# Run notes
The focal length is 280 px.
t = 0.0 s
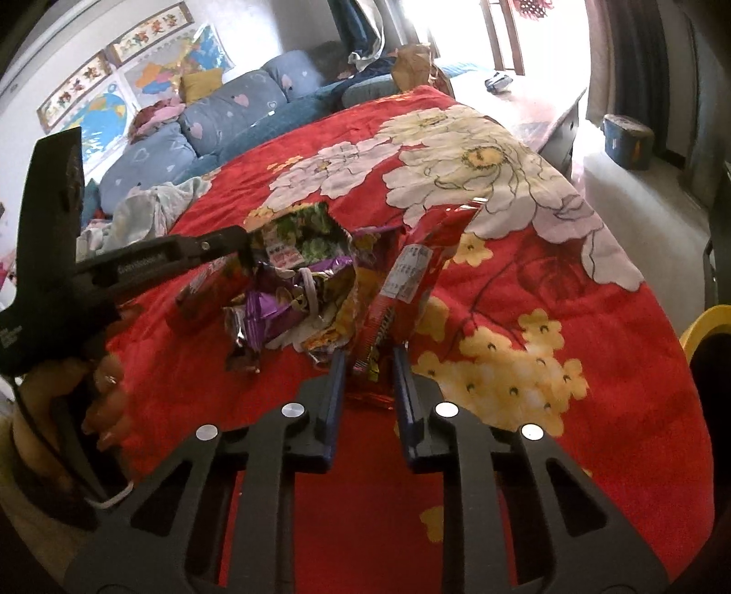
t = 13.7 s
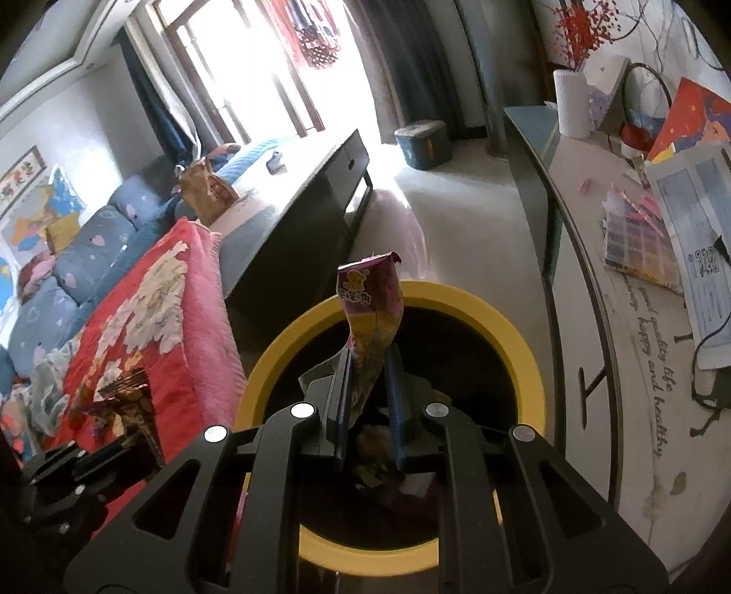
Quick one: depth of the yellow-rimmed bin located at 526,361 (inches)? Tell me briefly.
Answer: 7.2 inches, roughly.
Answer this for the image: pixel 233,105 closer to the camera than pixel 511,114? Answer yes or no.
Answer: No.
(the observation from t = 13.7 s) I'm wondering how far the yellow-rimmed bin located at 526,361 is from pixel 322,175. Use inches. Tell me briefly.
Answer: About 38.8 inches, straight-line.
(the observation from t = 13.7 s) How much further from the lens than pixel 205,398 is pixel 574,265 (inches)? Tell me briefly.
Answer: It's 6.7 inches farther away.
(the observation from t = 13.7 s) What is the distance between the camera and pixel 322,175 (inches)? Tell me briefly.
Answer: Depth: 39.1 inches.
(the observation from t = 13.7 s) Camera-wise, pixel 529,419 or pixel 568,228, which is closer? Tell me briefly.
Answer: Pixel 529,419 is nearer the lens.
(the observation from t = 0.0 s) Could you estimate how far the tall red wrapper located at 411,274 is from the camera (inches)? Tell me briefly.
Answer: Close to 4.8 inches.
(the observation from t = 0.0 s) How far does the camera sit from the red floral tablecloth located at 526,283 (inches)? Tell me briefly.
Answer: 5.2 inches from the camera.
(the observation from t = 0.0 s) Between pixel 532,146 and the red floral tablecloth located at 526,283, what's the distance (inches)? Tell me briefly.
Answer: roughly 22.7 inches
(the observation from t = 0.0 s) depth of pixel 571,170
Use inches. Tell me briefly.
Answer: It's about 41.0 inches away.
